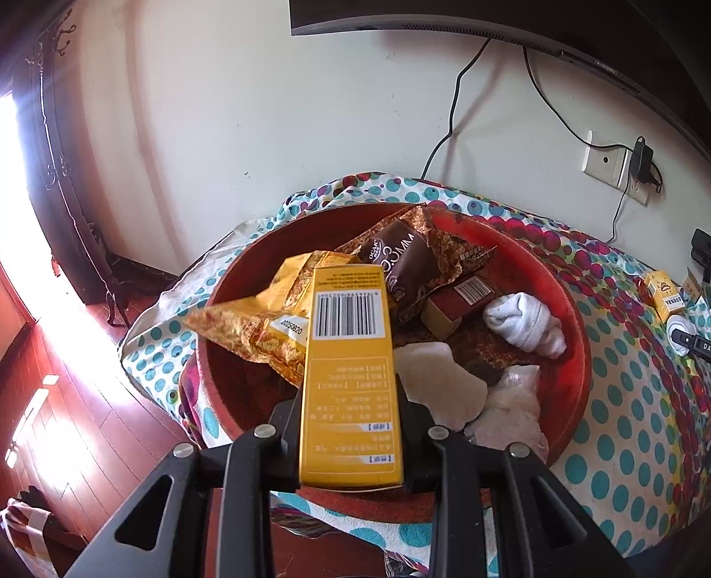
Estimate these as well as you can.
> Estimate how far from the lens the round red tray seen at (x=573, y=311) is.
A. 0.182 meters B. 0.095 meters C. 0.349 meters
A
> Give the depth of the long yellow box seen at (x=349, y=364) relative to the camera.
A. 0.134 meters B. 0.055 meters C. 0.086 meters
C
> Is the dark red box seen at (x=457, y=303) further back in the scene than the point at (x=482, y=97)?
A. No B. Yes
A
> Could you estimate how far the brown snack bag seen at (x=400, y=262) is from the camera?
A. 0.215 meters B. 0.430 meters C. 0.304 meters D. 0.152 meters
A
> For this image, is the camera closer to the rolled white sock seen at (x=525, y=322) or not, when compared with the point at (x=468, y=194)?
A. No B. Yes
B
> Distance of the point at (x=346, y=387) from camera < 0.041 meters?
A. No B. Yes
A
